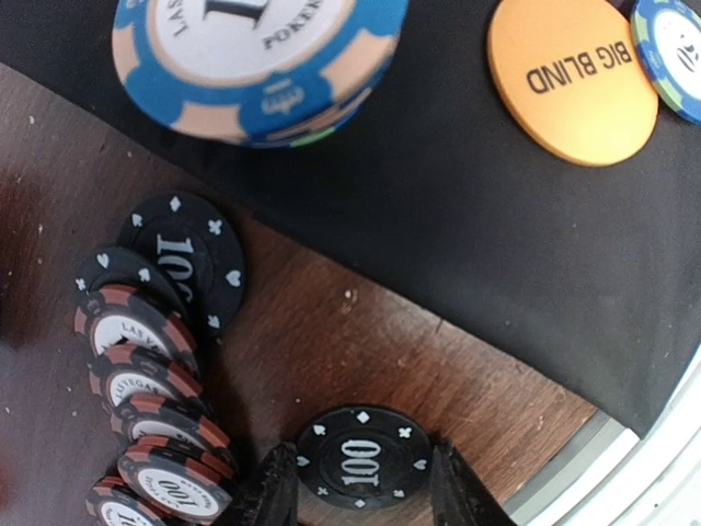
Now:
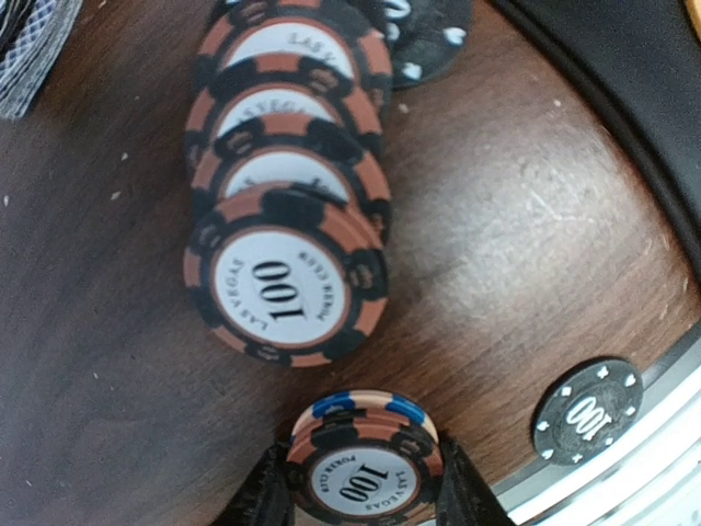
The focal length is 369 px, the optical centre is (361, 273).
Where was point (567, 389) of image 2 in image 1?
hidden
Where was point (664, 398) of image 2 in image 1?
[575, 479]
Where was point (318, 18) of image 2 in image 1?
[128, 314]
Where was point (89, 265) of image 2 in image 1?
[81, 458]
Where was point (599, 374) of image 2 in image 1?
hidden
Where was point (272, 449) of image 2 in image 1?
on the gripper
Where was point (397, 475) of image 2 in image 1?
out of view
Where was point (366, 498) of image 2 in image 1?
out of view
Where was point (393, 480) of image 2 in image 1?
out of view
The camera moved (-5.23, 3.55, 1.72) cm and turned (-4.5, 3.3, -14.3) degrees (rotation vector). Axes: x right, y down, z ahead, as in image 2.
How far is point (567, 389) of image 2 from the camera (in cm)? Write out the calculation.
Match in image 1: hidden, so can't triangulate
Depth ≈ 8.4 cm
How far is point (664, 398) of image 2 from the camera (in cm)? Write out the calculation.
Match in image 1: (575, 479)
Lens distortion: too large to triangulate
Depth ≈ 8.9 cm
